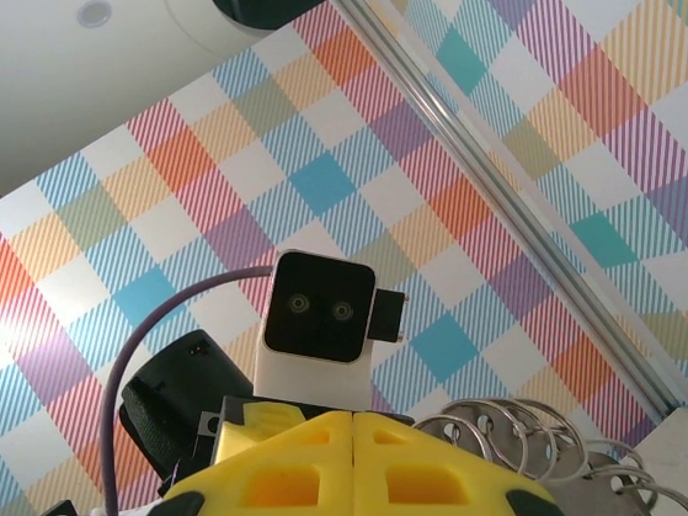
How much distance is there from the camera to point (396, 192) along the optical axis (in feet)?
2.809

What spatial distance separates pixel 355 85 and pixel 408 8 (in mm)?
160

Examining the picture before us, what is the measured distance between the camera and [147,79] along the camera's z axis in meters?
2.382

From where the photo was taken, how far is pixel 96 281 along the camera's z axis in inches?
31.02

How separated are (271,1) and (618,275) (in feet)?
7.217

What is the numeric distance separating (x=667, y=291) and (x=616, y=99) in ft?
0.957

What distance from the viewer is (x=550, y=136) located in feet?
2.240

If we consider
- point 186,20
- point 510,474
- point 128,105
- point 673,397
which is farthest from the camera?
point 128,105

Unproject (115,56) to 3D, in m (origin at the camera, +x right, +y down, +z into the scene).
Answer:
(-1.030, -0.909, 2.156)

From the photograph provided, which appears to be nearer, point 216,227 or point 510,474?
point 510,474

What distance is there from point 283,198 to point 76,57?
1762 millimetres

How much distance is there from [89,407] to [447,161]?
28.51 inches

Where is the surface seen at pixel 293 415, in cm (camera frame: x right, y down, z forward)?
(-1.7, 5.4, 16.7)

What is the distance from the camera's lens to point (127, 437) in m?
0.750

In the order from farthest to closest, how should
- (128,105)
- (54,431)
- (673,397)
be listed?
(128,105), (673,397), (54,431)

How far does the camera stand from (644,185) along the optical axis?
593 mm

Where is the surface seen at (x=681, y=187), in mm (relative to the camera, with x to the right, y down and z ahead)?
(388, -81, 550)

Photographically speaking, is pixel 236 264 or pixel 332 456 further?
pixel 236 264

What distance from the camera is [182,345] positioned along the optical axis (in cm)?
25.8

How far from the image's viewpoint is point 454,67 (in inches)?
30.47

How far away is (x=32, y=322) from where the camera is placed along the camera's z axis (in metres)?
0.770

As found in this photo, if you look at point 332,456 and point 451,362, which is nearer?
point 332,456

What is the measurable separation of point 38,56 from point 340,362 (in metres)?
2.293
